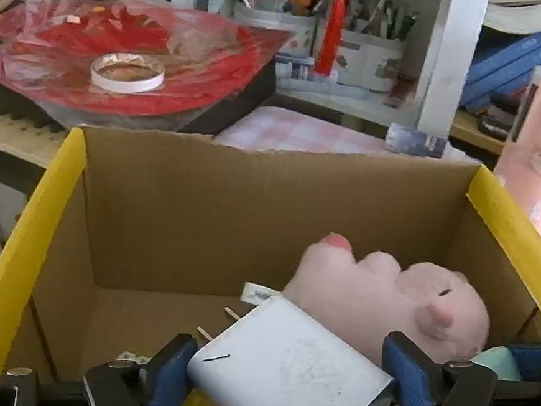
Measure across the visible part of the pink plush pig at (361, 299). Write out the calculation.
Actual size ≈ 10.6 cm
Edge pixels: (291, 278), (487, 339)
Size in pixels = √((487 − 291)² + (339 − 278)²) = 205 px
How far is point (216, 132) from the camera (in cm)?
49.9
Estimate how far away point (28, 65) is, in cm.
44.3
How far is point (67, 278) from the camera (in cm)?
21.1
